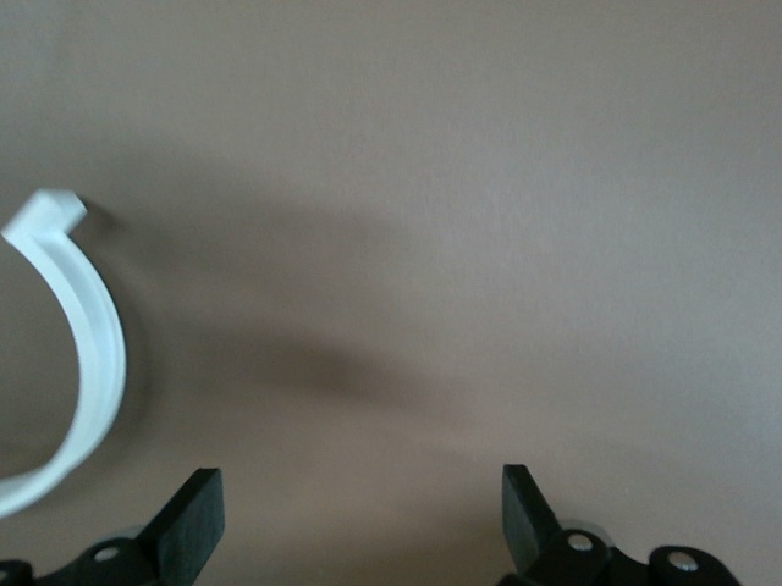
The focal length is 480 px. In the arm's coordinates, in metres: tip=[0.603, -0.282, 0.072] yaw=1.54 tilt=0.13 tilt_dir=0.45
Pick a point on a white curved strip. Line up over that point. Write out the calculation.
White curved strip: at (39, 228)
Spot straight below the gripper: (364, 388)
Gap right in the image ≈ -0.137 m
Gap up in the image ≈ 0.085 m
Image right, in the arm's axes = (cos(yaw), sin(yaw)) = (cos(1.54), sin(1.54)) = (0.031, 1.000)
Image up, in the arm's axes = (-sin(yaw), cos(yaw)) = (-1.000, 0.031)
Move = gap right × image right + gap up × image up = -0.137 × (0.031, 1.000) + 0.085 × (-1.000, 0.031) = (-0.089, -0.134) m
New position = tip + move = (0.603, -0.282) + (-0.089, -0.134) = (0.514, -0.416) m
Length of the move = √((-0.089)² + (-0.134)²) = 0.161 m
Lined up already (within 0.02 m)? 0.161 ≥ 0.02, so no
